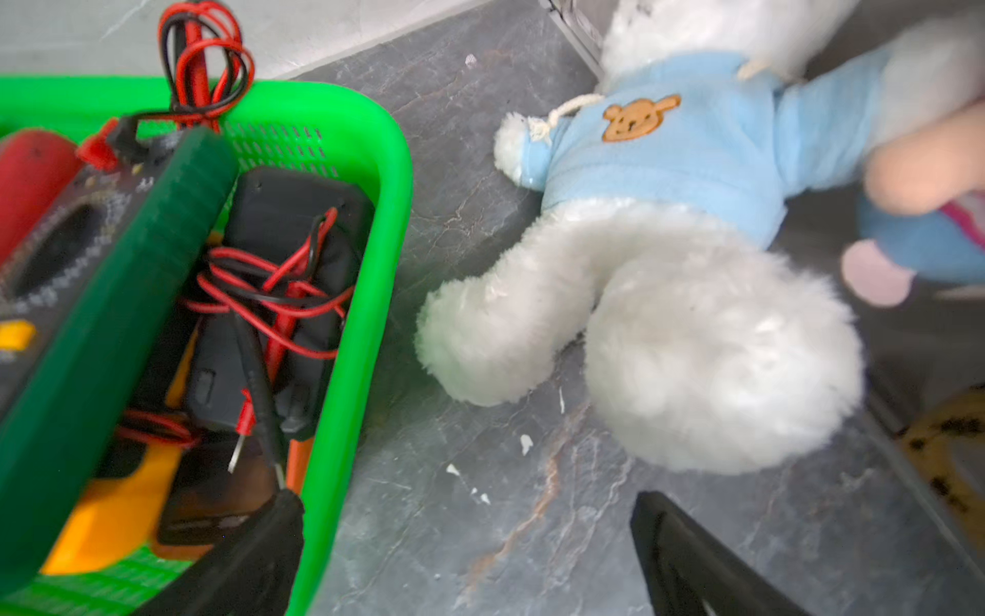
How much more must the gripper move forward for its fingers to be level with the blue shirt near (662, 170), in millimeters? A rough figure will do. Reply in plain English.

119 millimetres more.

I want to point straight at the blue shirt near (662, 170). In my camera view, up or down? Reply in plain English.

Move the hand up.

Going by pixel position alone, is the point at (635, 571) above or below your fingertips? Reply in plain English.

The point at (635, 571) appears below the fingertips in the camera image.

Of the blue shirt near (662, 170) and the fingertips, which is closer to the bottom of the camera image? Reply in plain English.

The fingertips are closer to the bottom edge than the blue shirt near (662, 170).

